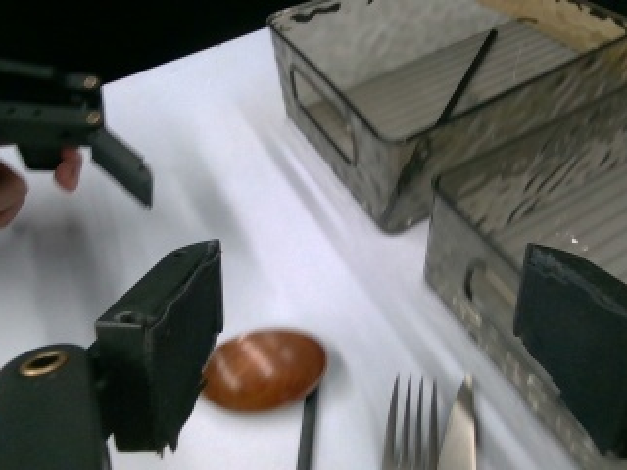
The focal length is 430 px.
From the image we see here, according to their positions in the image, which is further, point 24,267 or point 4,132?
point 24,267

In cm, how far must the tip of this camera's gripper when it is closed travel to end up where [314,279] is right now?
13.8

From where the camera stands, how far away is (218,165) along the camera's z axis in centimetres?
32.0

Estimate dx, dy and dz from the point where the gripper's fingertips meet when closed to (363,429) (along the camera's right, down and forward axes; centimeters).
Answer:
(1.1, 8.2, 8.3)

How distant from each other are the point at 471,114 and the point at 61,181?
20.8cm

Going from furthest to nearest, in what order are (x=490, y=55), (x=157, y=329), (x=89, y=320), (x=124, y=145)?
(x=490, y=55), (x=89, y=320), (x=124, y=145), (x=157, y=329)

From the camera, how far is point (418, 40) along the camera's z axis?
357mm

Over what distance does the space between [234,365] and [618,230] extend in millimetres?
227

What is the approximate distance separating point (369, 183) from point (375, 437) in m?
0.132

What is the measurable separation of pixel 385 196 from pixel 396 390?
10.0cm

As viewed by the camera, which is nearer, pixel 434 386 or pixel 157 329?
pixel 157 329

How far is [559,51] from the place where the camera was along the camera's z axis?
1.153 ft

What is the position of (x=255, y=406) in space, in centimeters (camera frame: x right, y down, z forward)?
(-2.7, 8.0, 19.8)

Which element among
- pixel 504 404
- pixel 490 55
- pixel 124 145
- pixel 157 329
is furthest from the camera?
pixel 490 55

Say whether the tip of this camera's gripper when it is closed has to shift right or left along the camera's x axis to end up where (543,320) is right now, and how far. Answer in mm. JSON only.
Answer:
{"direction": "right", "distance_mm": 35}

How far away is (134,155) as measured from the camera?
0.212 m

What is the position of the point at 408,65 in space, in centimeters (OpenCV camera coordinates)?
(8.2, -14.6, 36.4)

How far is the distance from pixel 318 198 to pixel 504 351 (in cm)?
15.0

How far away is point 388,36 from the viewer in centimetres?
34.2

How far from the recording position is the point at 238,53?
1.354 ft

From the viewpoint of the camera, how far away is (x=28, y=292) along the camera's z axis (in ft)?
0.891

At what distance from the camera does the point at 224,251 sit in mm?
270

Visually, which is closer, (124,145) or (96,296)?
(124,145)

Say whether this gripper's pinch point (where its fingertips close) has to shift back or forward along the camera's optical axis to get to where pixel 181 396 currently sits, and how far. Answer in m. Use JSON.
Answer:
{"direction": "back", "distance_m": 0.037}

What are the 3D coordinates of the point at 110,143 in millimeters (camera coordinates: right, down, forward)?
(-99, -45, 211)

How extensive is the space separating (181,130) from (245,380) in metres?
0.228

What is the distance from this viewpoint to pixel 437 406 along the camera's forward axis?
0.643 ft
